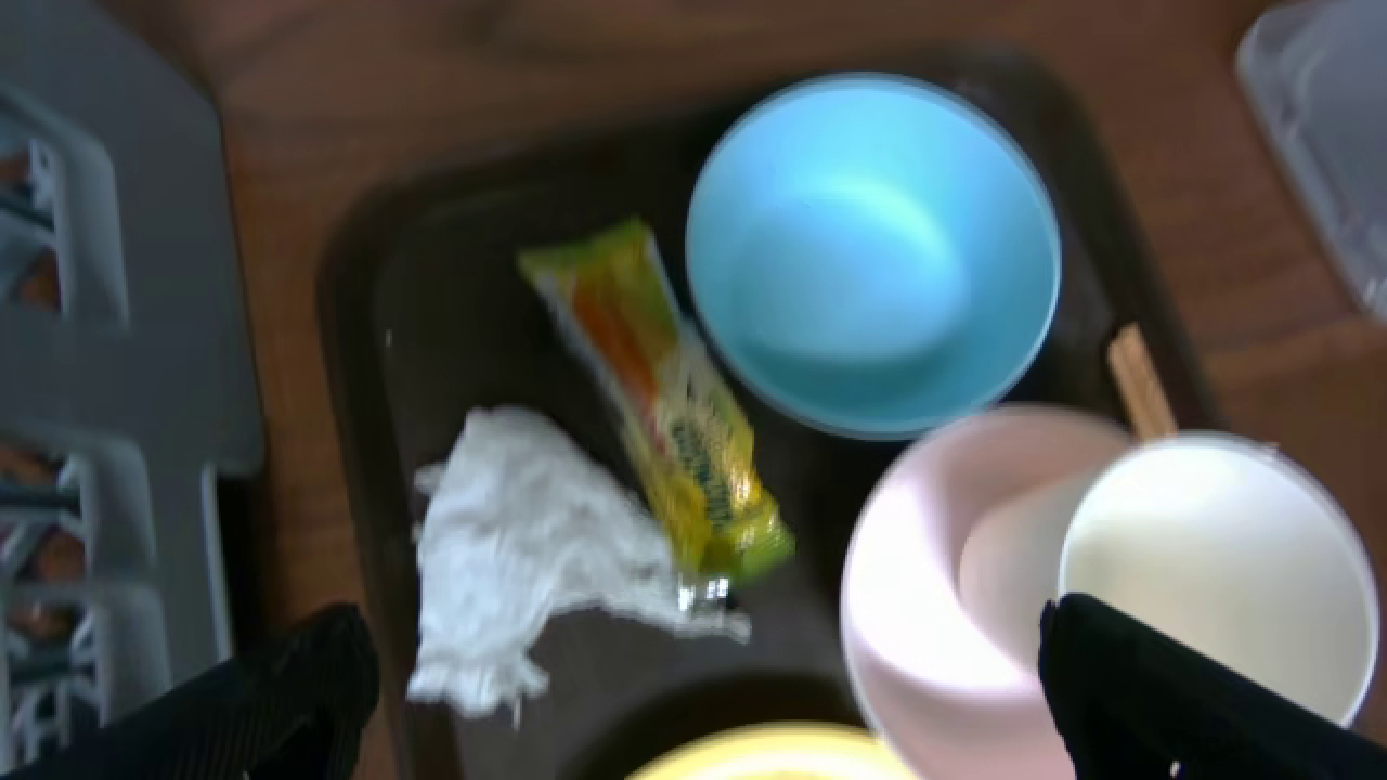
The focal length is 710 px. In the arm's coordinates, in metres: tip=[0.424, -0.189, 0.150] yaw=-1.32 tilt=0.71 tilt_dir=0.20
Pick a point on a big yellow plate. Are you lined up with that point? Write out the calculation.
Big yellow plate: at (831, 744)
Where the gripper would land if it went straight down: (676, 601)
Error right in the picture ≈ 0.050 m
Error up in the picture ≈ -0.043 m
Picture right, in the arm's axes = (cos(yaw), sin(yaw)) = (cos(-1.32), sin(-1.32)) = (0.248, -0.969)
Picture up, in the arm's axes = (-sin(yaw), cos(yaw)) = (0.969, 0.248)
Move = error right * picture right + error up * picture up = 0.050 * (0.248, -0.969) + (-0.043) * (0.969, 0.248) = (-0.029, -0.059) m
Goal = tip + move = (0.424, -0.189) + (-0.029, -0.059) = (0.395, -0.248) m
Length of the move = sqrt((-0.029)^2 + (-0.059)^2) = 0.066 m
Lined up (within 0.02 m)? 0.066 >= 0.02, so no
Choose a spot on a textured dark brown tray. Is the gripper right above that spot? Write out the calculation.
Textured dark brown tray: at (441, 343)
Where the gripper would land if it went straight down: (676, 601)
Error right in the picture ≈ -0.088 m
Error up in the picture ≈ 0.090 m
Picture right, in the arm's axes = (cos(yaw), sin(yaw)) = (cos(-1.32), sin(-1.32)) = (0.248, -0.969)
Picture up, in the arm's axes = (-sin(yaw), cos(yaw)) = (0.969, 0.248)
Move = error right * picture right + error up * picture up = -0.088 * (0.248, -0.969) + 0.090 * (0.969, 0.248) = (0.065, 0.108) m
Goal = tip + move = (0.424, -0.189) + (0.065, 0.108) = (0.489, -0.081) m
Length of the move = sqrt(0.065^2 + 0.108^2) = 0.126 m
Lined up (within 0.02 m)? 0.126 >= 0.02, so no
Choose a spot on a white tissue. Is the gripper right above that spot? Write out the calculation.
White tissue: at (542, 544)
Where the gripper would land if it went straight down: (676, 601)
Error right in the picture ≈ -0.042 m
Error up in the picture ≈ 0.017 m
Picture right, in the arm's axes = (cos(yaw), sin(yaw)) = (cos(-1.32), sin(-1.32)) = (0.248, -0.969)
Picture up, in the arm's axes = (-sin(yaw), cos(yaw)) = (0.969, 0.248)
Move = error right * picture right + error up * picture up = -0.042 * (0.248, -0.969) + 0.017 * (0.969, 0.248) = (0.006, 0.045) m
Goal = tip + move = (0.424, -0.189) + (0.006, 0.045) = (0.430, -0.144) m
Length of the move = sqrt(0.006^2 + 0.045^2) = 0.045 m
Lined up (within 0.02 m)? 0.045 >= 0.02, so no
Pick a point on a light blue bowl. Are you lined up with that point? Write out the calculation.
Light blue bowl: at (874, 245)
Where the gripper would land if it went straight down: (676, 601)
Error right in the picture ≈ 0.074 m
Error up in the picture ≈ 0.132 m
Picture right, in the arm's axes = (cos(yaw), sin(yaw)) = (cos(-1.32), sin(-1.32)) = (0.248, -0.969)
Picture up, in the arm's axes = (-sin(yaw), cos(yaw)) = (0.969, 0.248)
Move = error right * picture right + error up * picture up = 0.074 * (0.248, -0.969) + 0.132 * (0.969, 0.248) = (0.146, -0.039) m
Goal = tip + move = (0.424, -0.189) + (0.146, -0.039) = (0.570, -0.228) m
Length of the move = sqrt(0.146^2 + (-0.039)^2) = 0.151 m
Lined up (within 0.02 m)? 0.151 >= 0.02, so no
